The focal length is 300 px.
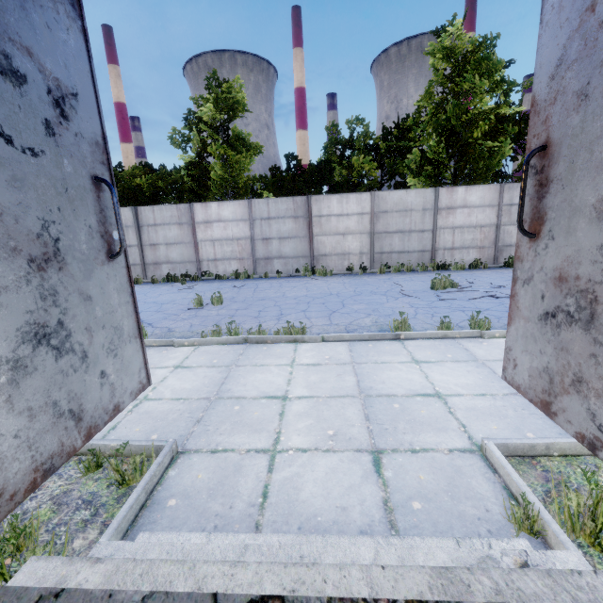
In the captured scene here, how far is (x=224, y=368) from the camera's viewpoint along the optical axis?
500 centimetres

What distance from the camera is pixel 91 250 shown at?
155cm

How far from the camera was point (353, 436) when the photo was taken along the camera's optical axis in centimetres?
321

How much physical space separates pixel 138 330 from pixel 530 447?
3.47 metres

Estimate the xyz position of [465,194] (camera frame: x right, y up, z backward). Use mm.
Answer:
(7532, 4899, -13812)

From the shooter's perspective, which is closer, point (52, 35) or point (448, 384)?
point (52, 35)

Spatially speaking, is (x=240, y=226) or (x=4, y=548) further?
(x=240, y=226)

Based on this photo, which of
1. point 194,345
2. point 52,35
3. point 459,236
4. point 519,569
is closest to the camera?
point 519,569

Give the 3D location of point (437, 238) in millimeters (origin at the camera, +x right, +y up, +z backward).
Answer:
(6474, 2979, -14336)

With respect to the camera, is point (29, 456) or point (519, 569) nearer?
point (519, 569)

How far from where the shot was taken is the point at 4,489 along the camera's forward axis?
3.59ft

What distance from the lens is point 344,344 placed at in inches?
227

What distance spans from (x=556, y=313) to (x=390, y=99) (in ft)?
306

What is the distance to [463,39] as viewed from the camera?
14242mm

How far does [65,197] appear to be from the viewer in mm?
1404

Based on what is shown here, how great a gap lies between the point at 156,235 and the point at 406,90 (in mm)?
81790

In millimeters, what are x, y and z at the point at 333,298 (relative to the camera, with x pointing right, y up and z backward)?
(1013, 106, -9672)

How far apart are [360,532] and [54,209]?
273 centimetres

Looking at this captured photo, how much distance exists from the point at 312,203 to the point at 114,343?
13408 millimetres

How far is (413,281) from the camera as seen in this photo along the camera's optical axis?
11359mm

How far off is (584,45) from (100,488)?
168 inches

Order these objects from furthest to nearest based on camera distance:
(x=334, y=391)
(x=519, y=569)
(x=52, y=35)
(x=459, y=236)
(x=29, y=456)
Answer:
(x=459, y=236) > (x=334, y=391) > (x=52, y=35) > (x=29, y=456) > (x=519, y=569)

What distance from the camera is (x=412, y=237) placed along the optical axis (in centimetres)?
1433
